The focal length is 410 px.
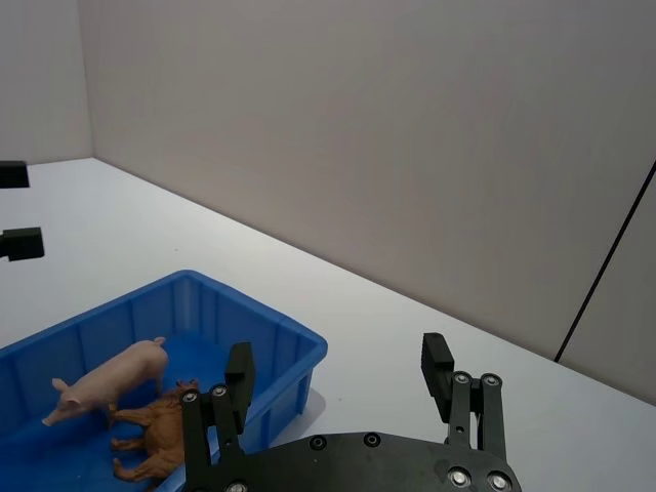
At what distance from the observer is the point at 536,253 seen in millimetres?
460

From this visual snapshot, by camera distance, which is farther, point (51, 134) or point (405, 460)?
point (51, 134)

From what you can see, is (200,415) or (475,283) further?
(475,283)

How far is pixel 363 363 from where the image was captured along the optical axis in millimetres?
434

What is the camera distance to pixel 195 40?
64.0 centimetres

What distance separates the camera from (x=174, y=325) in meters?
0.418

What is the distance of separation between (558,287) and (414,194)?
0.654 ft

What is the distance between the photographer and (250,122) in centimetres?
63.1

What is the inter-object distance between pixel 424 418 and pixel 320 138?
0.382 metres

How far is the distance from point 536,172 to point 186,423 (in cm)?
43.0

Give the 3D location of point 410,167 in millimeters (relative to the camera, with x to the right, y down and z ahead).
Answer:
(107, -100, 511)

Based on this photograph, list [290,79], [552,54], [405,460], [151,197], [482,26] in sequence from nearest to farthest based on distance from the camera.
[405,460] → [552,54] → [482,26] → [290,79] → [151,197]

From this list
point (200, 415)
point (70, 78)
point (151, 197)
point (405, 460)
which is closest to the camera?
point (405, 460)

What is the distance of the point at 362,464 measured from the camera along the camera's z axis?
0.349ft

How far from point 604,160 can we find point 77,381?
510 mm

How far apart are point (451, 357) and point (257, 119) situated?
54.4 centimetres

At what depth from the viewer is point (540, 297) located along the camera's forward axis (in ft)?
1.550

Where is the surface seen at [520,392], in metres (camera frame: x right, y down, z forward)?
(0.206, 0.155, 0.425)

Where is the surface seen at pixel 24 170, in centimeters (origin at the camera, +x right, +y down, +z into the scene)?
(-21.5, -5.4, 28.4)

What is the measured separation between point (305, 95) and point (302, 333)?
0.356m

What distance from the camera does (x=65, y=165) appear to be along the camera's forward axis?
0.829 m

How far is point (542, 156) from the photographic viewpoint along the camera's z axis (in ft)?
1.402

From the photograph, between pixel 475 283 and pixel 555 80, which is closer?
pixel 555 80
